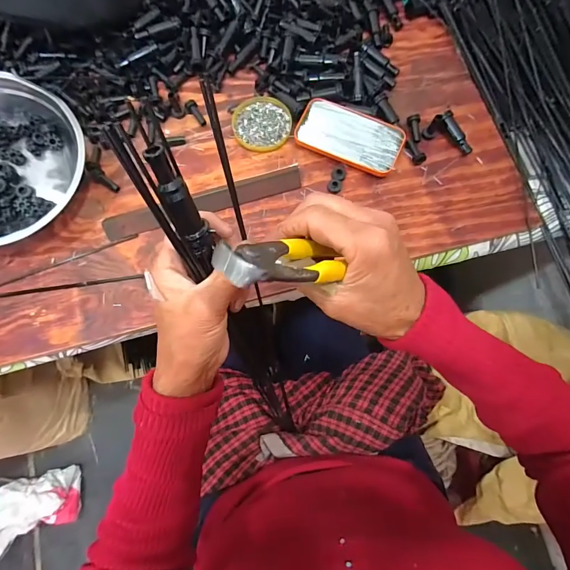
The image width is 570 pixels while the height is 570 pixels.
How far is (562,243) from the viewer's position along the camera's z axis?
1.622 feet

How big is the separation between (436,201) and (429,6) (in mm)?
333

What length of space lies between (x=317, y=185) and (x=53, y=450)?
1173 millimetres

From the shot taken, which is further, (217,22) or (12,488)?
(12,488)

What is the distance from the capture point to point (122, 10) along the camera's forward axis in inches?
20.18

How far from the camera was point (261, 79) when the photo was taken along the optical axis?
51.9 cm

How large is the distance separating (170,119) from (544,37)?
0.555m

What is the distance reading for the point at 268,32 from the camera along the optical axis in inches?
21.14

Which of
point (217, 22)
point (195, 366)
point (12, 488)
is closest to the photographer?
point (195, 366)

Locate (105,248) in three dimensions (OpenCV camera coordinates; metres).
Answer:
(-0.239, -0.048, 0.469)

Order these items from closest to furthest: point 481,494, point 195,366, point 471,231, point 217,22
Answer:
1. point 195,366
2. point 471,231
3. point 217,22
4. point 481,494

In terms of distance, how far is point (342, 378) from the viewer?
1.839 feet

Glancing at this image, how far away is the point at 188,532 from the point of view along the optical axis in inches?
12.52

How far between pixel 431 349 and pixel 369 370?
31.0 cm

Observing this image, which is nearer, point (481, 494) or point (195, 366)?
point (195, 366)

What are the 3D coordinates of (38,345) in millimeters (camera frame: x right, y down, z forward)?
(-308, 75, 438)

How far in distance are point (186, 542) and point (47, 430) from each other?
36.46 inches

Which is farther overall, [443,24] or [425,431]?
[425,431]

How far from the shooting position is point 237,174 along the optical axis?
50.2 cm

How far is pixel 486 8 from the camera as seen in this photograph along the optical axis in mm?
537

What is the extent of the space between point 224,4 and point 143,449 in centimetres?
61.2

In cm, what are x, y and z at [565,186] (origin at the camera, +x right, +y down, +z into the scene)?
(39.6, -13.9, 49.6)

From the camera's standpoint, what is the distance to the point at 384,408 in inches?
19.20
